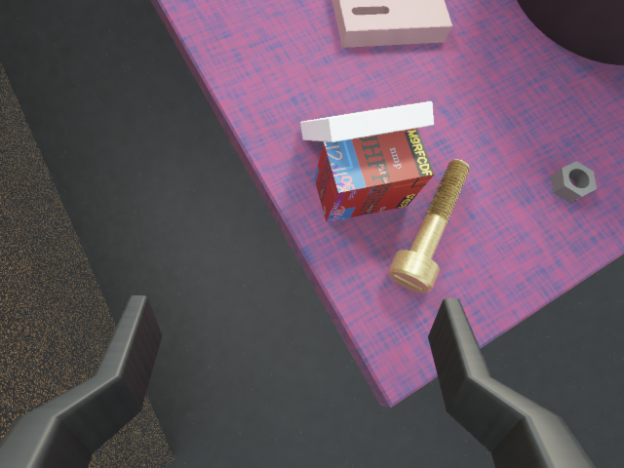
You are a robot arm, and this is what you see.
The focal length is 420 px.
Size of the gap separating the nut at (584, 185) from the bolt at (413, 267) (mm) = 75
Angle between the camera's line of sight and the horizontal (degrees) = 71
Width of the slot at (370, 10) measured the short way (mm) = 8
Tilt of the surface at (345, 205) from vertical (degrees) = 0
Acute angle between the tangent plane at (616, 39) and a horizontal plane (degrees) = 72
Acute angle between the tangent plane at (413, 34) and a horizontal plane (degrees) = 90
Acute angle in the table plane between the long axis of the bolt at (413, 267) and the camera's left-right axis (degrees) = 63
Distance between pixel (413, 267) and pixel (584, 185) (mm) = 167
